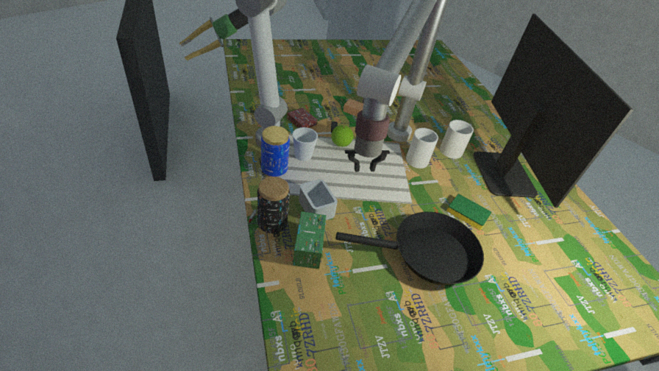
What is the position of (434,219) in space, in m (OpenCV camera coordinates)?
(0.307, 0.100, 1.167)

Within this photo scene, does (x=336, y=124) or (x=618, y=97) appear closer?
(x=618, y=97)

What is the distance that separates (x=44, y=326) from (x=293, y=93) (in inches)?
52.12

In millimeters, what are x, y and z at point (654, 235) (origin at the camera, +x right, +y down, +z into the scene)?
(1882, 292, 2307)

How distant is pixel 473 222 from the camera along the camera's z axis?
119.3 centimetres

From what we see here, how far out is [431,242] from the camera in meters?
1.134

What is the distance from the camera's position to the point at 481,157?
1.436 m

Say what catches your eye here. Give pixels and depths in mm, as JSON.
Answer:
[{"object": "cup", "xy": [302, 148], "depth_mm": 1269}, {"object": "monitor", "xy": [549, 118], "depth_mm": 1162}, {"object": "box", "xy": [301, 118], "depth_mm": 1444}, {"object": "mug", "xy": [421, 148], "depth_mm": 1308}]

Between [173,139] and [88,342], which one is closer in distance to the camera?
[88,342]

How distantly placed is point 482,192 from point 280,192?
70.4 cm

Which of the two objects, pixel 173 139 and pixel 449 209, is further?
pixel 173 139

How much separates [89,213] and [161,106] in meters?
0.695

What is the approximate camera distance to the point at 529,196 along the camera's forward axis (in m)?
1.322

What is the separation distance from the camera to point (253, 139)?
4.489 feet

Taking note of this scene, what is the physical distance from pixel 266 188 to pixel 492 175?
0.806 metres

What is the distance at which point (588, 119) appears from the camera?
101.5cm

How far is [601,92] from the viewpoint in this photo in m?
0.974

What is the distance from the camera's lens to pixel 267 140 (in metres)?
1.154
